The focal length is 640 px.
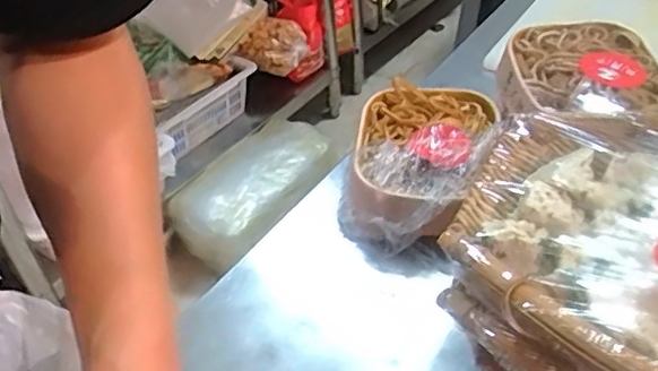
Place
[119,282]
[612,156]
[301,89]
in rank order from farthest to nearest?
[301,89], [612,156], [119,282]

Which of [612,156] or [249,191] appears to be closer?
[612,156]

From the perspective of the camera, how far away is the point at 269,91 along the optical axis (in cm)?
177.7

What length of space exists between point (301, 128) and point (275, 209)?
0.320 m

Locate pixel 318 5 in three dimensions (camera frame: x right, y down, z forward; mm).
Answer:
(-31, -519, 1833)

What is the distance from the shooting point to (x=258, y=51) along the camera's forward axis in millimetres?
1695

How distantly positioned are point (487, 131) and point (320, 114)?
1563 millimetres

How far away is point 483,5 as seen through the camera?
2.049 m

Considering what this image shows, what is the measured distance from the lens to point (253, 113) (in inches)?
69.56

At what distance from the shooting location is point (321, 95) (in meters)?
2.060

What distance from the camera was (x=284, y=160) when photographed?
1.591 metres

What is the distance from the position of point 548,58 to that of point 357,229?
0.715ft

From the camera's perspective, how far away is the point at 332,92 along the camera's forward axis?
2.040 m

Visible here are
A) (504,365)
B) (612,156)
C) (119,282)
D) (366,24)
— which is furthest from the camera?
(366,24)

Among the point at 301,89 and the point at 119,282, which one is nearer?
the point at 119,282

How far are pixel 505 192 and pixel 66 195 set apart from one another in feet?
0.790

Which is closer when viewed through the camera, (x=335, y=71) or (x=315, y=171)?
(x=315, y=171)

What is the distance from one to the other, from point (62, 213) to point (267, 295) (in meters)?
0.348

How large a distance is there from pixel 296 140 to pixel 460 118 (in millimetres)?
1160

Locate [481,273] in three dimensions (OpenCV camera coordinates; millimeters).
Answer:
(78, 45, 327)

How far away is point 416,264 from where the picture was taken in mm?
477

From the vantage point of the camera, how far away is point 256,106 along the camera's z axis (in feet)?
5.765

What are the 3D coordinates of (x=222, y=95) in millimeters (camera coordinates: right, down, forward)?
(-278, -233, 1655)
